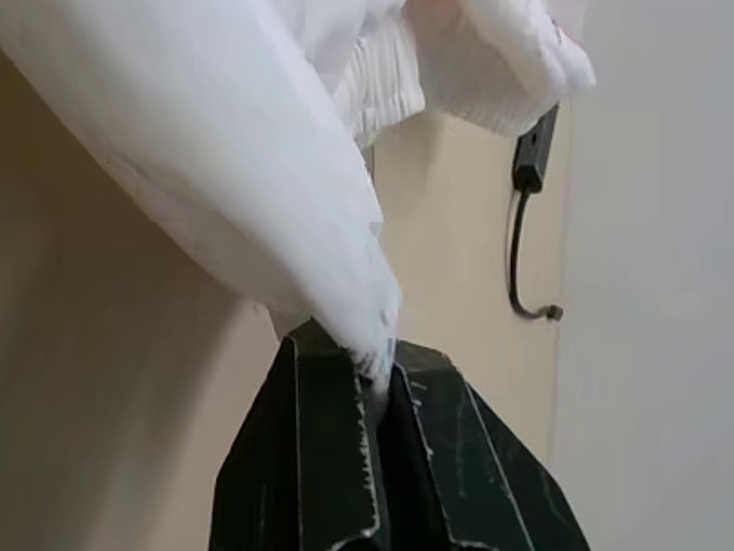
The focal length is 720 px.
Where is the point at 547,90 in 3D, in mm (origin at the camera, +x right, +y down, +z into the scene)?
(45, -47, 188)

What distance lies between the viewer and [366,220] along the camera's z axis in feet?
0.25

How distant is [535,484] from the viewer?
6.5cm

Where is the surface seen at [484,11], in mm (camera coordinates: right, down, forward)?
(25, -57, 161)

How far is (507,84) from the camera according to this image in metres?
0.19

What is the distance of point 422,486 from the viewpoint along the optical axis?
0.206 feet

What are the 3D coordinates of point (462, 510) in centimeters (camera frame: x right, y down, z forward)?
(0.8, 2.0, 6.0)

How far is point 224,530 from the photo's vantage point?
5.9 centimetres

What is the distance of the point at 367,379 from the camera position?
7.3 centimetres

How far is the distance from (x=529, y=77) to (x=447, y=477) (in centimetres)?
14.1

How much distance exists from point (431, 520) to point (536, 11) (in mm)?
140

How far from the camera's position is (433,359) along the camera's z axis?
7.6 cm

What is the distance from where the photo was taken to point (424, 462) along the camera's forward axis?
0.209 feet

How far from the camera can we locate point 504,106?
7.67 inches
